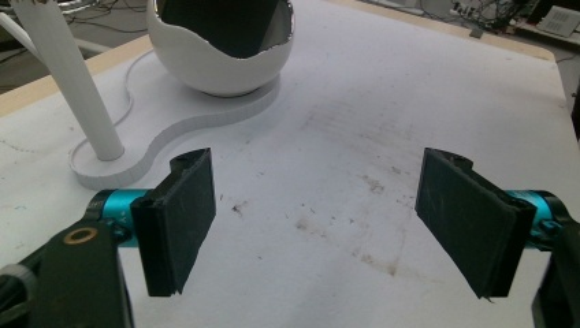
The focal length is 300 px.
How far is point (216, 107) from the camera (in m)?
0.290
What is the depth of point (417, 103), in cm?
34.7
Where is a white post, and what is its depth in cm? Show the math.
Location: (90, 114)
Edge pixels: (57, 83), (85, 67)
Size in pixels = sqrt((85 - 57)^2 + (83 - 67)^2) = 32 px
True size: about 2.0 cm
Depth = focal length * true size / size in pixels = 300 * 2.0 / 32 = 18.8 cm
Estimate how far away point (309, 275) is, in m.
0.194
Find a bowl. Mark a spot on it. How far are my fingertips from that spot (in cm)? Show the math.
Where the fingertips would meet: pixel (315, 183), depth: about 11.4 cm
Bowl: pixel (222, 40), depth: about 26.4 cm
Forward = object depth - fingertip depth = 26.4 - 11.4 = 15.0 cm
Right of the fingertips: about -7.0 cm
Down from the fingertips: about -11.8 cm
Straight-line distance = sqrt(forward^2 + right^2 + down^2) = sqrt(15.0^2 + (-7.0)^2 + (-11.8)^2) = 20.3 cm
